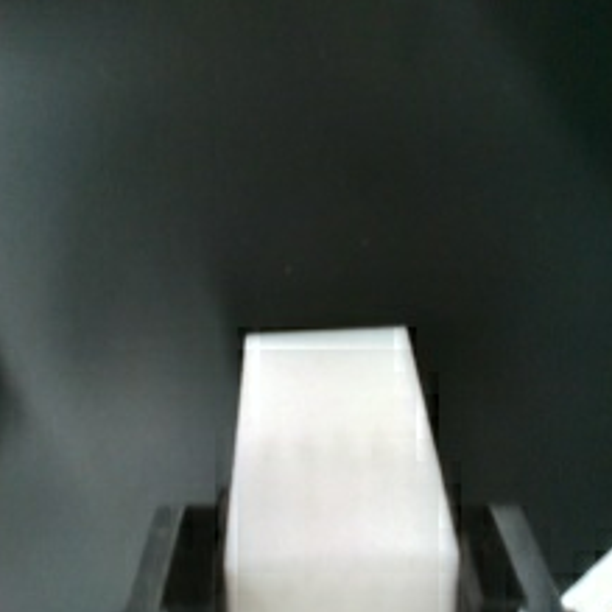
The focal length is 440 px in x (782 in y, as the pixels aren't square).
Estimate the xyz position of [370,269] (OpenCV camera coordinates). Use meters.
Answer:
(0.015, -0.005, 0.105)

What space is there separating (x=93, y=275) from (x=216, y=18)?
44mm

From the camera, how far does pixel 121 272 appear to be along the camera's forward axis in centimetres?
10.3

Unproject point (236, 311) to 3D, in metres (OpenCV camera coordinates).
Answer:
(-0.017, 0.001, 0.105)

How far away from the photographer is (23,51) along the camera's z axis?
0.312ft

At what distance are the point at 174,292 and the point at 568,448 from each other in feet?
0.33

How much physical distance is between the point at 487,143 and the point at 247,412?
6.5cm

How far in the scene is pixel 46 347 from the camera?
105mm

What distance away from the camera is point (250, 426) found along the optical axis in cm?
7.9

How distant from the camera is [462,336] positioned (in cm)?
10.9

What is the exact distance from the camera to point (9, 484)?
0.11m

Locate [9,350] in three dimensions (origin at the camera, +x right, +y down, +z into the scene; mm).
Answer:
(-70, 6, 105)

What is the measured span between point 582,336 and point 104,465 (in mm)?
120

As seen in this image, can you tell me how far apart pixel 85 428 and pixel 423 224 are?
0.282 ft

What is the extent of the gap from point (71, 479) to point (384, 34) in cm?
9.6

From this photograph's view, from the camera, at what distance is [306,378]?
3.28 inches

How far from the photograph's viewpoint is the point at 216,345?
10.6cm

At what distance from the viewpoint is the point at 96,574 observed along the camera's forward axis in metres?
0.11
